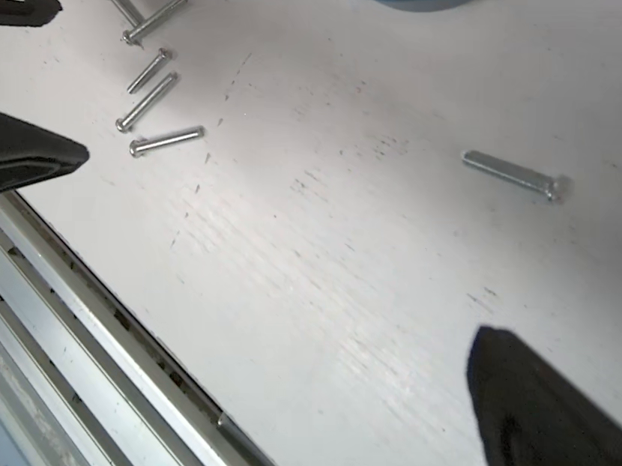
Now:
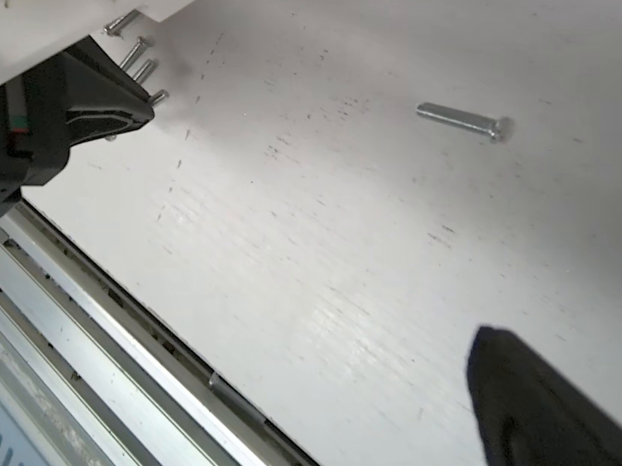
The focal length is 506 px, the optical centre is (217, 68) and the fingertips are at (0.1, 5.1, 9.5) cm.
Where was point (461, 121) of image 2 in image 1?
[513, 176]
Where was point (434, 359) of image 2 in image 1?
[467, 431]
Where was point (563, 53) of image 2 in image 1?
out of view
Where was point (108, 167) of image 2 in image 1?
[121, 183]
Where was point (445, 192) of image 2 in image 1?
[489, 252]
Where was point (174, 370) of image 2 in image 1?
[180, 404]
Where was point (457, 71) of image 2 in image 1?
[511, 121]
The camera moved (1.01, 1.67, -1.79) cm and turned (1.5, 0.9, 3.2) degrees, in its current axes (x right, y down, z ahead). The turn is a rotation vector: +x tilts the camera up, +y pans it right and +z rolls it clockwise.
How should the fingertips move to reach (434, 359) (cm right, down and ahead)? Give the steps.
In image 1: (467, 431)
Lens distortion: small
With the camera's turn undone = (467, 431) rotated by (-1.5, -0.9, -3.2) degrees = (482, 434)
Parallax in y = 434 - 359 = 75 px
Pixels from centre = 434 - 68 = 366 px
Depth = (focal length × move down - pixels from centre × move ahead) / parallax = (506 × 1.67 - 366 × (-1.79)) / 75 = (845.02 - (-655.14)) / 75 = 1500.16 / 75 = 20.0 cm
Right of the camera ≈ 8.6 cm
Down from the camera ≈ 10.8 cm
Offset = (right, down, depth) - fingertips = (8.6, 10.8, 20.0) - (0.1, 5.1, 9.5) = (8.5, 5.7, 10.5) cm
Between the fingers? no
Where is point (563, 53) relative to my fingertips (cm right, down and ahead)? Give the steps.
In image 1: out of view, so can't triangulate
Estimated depth ≈ 20.4 cm
Right of the camera = (x - centre x) × depth / focal length = (563 - 217) × 20.4 / 506 = 13.9 cm
Down from the camera = (y - centre y) × depth / focal length = (53 - 68) × 20.4 / 506 = -0.6 cm
Offset = (right, down, depth) - fingertips = (13.9, -0.6, 20.4) - (0.1, 5.1, 9.5) = (13.8, -5.7, 10.9) cm
Between the fingers? no
